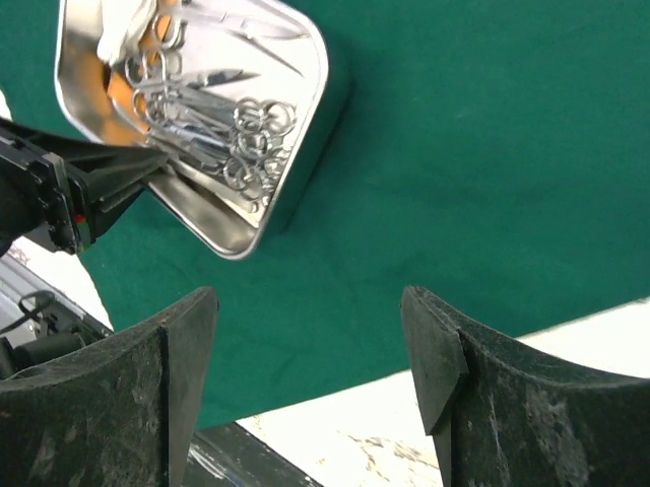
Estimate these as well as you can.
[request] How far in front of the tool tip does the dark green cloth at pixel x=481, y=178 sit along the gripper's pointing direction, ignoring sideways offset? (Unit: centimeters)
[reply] 10 centimeters
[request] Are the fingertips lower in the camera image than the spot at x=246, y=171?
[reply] yes
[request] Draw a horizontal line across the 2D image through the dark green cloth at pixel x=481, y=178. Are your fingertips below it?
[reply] yes
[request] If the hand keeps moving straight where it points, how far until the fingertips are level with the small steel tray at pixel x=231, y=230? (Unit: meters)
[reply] 0.11 meters
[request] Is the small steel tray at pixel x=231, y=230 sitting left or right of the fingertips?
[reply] left
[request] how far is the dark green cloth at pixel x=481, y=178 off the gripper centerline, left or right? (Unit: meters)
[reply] right 0.10 meters
